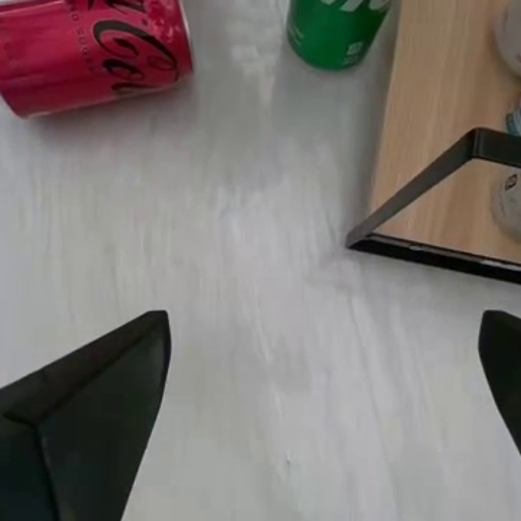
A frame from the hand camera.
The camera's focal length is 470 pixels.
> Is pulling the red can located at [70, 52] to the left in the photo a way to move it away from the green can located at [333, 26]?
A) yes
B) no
A
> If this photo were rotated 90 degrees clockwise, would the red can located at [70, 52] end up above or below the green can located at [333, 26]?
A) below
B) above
B
